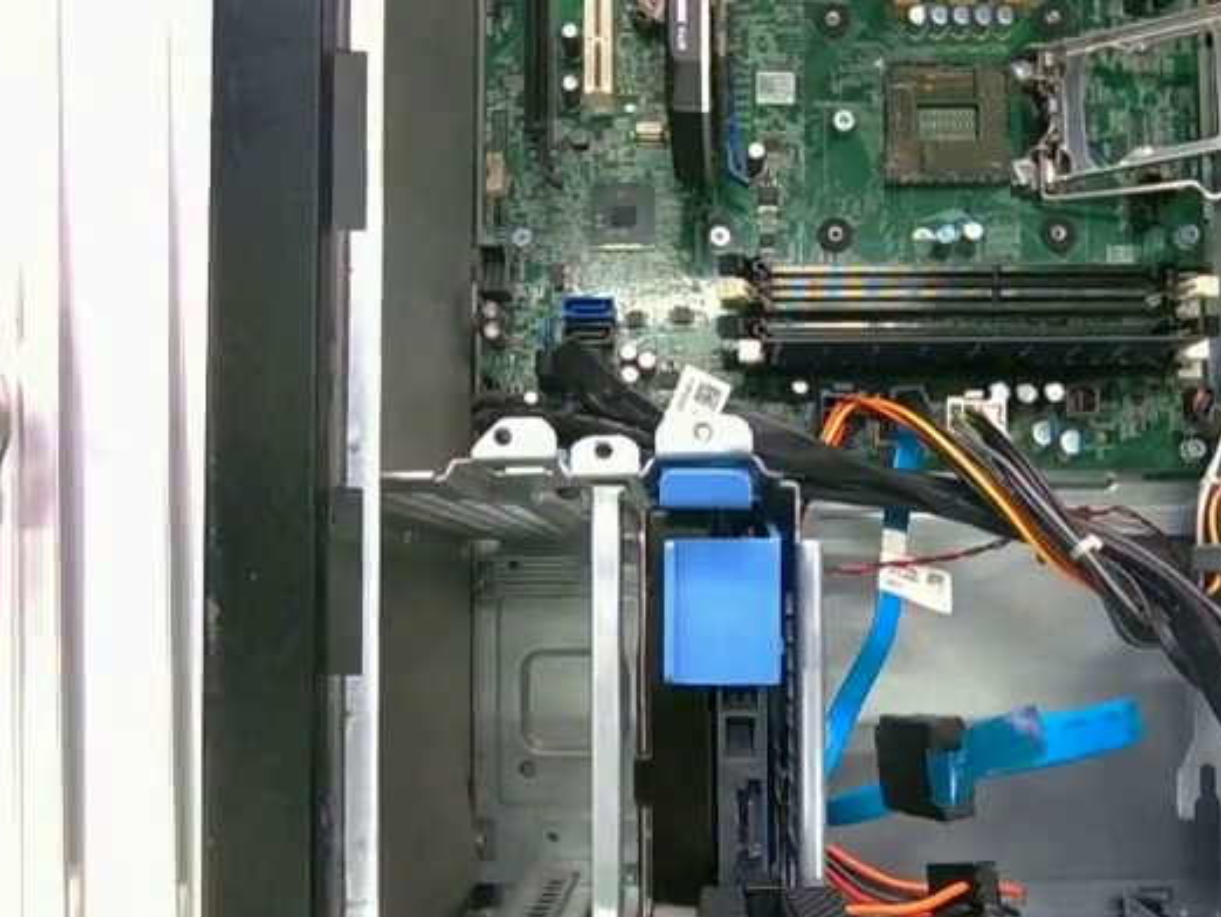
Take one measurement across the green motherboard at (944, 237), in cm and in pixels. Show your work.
Real size ≈ 24.0 cm
Endpoints: (483, 237), (1203, 237)
Apparent size = 1203 - 483 = 720 px
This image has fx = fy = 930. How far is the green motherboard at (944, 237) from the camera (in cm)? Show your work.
Distance from the camera = focal length × real size / apparent size = 930 × 24.0 / 720 = 31.0 cm
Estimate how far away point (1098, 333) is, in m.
0.277
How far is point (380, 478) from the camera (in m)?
0.164
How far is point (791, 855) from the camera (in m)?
0.175
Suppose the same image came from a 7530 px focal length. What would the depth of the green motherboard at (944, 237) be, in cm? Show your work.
Distance from the camera = focal length × real size / apparent size = 7530 × 24.0 / 720 = 251.0 cm
